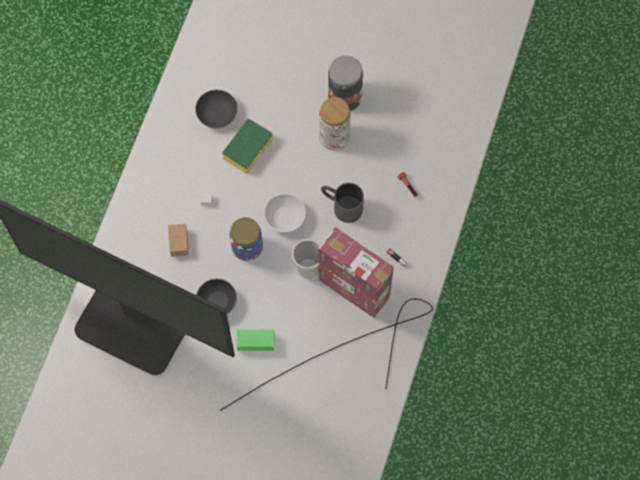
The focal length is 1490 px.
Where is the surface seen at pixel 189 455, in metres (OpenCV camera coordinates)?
(-0.271, 0.448, 3.089)

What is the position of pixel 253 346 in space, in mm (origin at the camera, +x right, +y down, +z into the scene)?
(-140, 225, 3135)

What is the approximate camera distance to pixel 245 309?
3.198 m

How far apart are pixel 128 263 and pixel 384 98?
34.27 inches

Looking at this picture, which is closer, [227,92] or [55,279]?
[227,92]

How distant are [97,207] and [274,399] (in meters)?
1.209

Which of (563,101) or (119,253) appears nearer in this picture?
(119,253)

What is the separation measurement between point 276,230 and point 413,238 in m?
0.301

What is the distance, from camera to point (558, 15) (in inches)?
170.71

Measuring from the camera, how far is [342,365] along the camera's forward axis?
10.349 feet

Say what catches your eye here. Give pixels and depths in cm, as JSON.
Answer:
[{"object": "monitor", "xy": [134, 293], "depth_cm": 292.5}, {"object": "jar", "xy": [346, 80], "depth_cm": 322.9}]

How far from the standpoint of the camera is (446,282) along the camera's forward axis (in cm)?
405.4

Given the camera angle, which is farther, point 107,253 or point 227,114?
point 227,114

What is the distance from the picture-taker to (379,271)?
3.010 meters

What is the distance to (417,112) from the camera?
11.015 feet

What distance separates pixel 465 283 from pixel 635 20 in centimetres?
96.2

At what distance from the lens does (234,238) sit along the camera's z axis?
3.145m

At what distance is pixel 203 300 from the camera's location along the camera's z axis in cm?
273.4
